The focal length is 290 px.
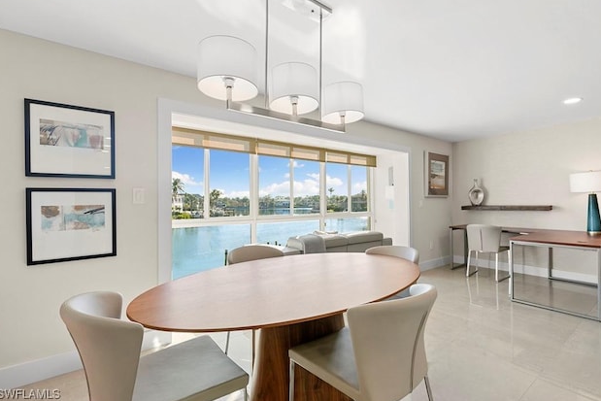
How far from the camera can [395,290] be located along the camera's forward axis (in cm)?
131

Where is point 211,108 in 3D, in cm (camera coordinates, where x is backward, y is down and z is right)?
(-263, -84, -81)

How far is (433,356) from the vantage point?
219cm

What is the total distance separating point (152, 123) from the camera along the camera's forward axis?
237 centimetres

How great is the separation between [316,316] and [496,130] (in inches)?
192

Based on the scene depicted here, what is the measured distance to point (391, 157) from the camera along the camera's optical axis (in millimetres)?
5385

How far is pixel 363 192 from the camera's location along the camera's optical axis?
19.2 feet

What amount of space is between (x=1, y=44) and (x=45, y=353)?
2.05 m

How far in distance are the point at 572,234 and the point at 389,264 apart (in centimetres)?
331

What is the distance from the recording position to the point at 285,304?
1.16m

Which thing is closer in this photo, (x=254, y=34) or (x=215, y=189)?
(x=254, y=34)

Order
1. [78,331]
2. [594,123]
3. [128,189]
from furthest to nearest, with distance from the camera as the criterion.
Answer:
1. [594,123]
2. [128,189]
3. [78,331]

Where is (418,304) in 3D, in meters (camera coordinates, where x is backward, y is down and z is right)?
(-1.02, 0.37, 0.42)

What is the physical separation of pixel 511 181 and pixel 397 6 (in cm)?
434

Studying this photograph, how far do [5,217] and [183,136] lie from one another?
2.02m

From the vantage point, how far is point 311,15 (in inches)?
66.3

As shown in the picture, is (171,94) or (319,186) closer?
(171,94)

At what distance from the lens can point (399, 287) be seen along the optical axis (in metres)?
1.35

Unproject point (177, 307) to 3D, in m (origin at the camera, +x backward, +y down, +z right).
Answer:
(-1.14, 0.42, -0.49)

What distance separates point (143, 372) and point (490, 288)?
4166 mm

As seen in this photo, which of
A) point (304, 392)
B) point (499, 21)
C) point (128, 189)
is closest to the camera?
point (304, 392)

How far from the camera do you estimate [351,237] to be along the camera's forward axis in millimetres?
3535

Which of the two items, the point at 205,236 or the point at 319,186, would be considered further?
the point at 319,186
